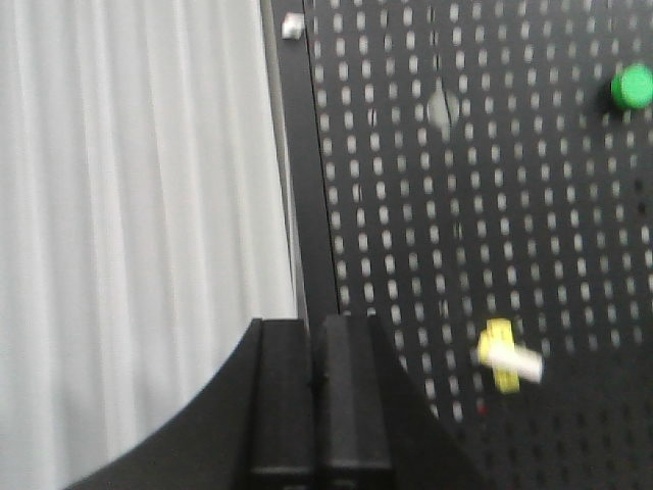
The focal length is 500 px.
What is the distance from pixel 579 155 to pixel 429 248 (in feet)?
0.387

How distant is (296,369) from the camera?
9.2 cm

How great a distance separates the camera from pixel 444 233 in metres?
0.328

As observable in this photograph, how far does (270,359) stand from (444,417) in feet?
0.853

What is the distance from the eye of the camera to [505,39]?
33.8cm

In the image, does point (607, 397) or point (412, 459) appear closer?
point (412, 459)

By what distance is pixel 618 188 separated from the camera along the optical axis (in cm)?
33.6

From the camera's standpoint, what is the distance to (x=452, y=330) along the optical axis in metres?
0.323

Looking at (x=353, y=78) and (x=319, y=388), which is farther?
(x=353, y=78)

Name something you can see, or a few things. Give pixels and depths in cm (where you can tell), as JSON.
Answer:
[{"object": "white curtain", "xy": [132, 204]}, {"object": "yellow toggle", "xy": [508, 354], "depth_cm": 30.8}]

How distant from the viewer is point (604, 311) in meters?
0.330

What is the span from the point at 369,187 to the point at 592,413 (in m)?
0.203

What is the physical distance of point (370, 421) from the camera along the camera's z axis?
0.252 feet

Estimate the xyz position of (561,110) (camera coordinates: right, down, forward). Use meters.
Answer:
(0.163, -0.074, 0.338)

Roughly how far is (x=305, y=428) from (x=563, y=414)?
1.008 ft

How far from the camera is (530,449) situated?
1.055ft

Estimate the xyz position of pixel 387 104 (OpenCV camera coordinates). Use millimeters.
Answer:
(47, -78, 332)
